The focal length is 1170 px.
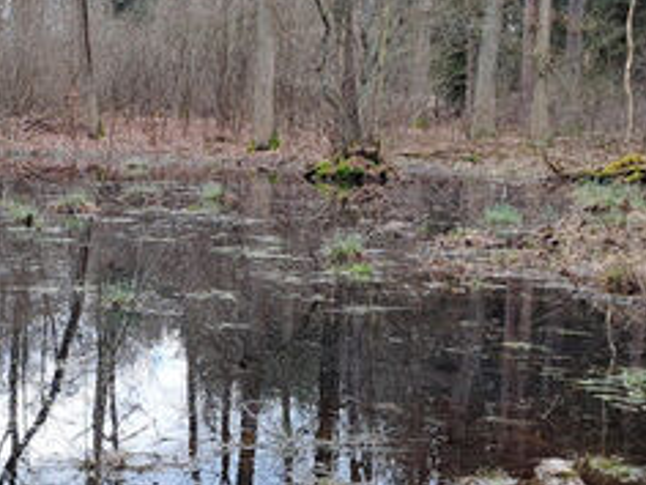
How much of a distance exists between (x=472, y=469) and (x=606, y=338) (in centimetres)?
437

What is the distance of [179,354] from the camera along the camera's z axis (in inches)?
377

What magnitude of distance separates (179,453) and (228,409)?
103cm

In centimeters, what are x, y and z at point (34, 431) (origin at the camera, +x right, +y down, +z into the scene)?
(-183, 120, 719)

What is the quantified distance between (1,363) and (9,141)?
22.8m

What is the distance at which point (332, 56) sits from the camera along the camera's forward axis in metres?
27.6

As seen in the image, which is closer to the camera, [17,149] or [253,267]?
[253,267]

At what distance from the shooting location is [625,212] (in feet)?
59.2

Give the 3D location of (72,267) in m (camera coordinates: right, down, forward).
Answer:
(-2.97, 0.29, 13.57)

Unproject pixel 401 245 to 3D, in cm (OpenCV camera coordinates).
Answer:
(103, 5, 1659)

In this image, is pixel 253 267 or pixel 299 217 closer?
pixel 253 267

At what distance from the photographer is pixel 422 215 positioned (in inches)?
778

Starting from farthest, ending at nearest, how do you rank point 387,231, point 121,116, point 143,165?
point 121,116 → point 143,165 → point 387,231

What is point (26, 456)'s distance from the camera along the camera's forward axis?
666 cm

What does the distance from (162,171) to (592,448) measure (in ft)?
68.1

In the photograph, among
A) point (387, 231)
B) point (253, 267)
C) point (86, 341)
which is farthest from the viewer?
point (387, 231)

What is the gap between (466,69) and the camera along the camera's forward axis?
126 feet

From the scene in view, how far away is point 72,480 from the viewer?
628cm

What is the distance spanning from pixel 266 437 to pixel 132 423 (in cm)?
91

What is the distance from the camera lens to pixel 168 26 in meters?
33.0

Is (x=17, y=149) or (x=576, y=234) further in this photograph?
(x=17, y=149)

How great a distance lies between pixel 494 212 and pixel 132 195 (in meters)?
7.05

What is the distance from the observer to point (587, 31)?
3675cm
